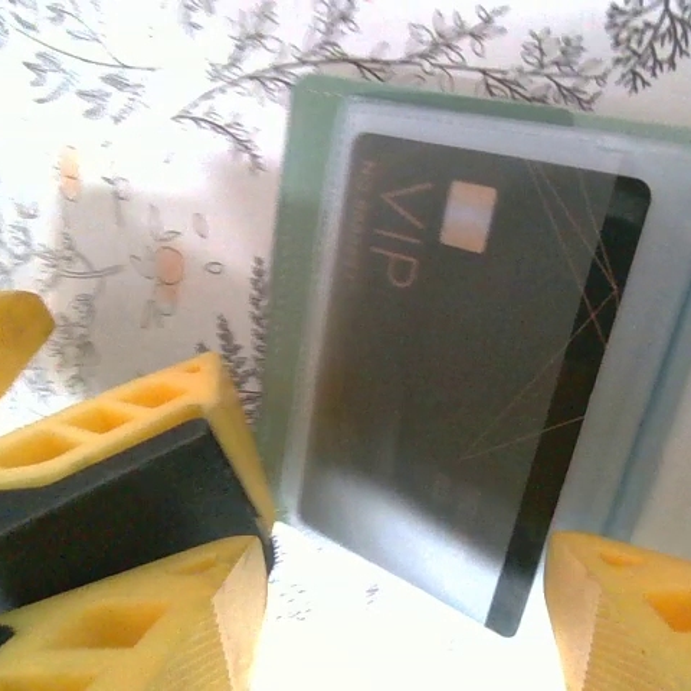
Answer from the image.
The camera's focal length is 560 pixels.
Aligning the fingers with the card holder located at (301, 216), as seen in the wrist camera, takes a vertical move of 4.3 centimetres up.
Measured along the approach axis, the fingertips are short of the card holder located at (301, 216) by 6.3 centimetres.
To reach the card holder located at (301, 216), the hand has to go left.
